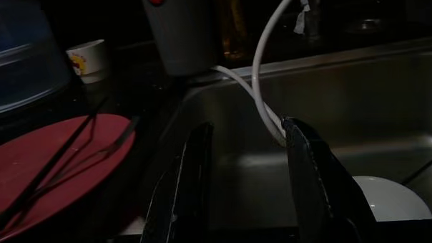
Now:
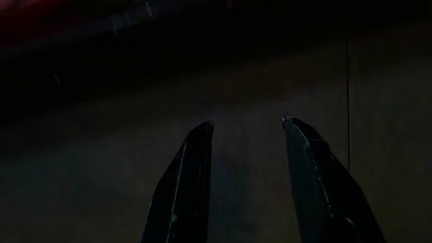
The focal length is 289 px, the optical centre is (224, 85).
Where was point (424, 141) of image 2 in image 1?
out of view
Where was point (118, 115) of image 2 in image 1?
out of view
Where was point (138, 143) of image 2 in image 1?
out of view
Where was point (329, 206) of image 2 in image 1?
on the gripper
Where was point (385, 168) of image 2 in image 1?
out of view
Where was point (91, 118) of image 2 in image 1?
out of view
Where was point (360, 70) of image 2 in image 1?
out of view
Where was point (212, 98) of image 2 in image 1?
out of view
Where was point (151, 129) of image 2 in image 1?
out of view
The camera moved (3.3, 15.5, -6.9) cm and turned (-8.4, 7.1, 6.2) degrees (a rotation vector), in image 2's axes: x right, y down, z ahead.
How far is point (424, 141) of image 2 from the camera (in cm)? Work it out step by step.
Match in image 1: out of view, so can't triangulate
Depth ≈ 29.6 cm
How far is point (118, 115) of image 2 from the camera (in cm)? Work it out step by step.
Match in image 1: out of view, so can't triangulate
Depth ≈ 26.6 cm
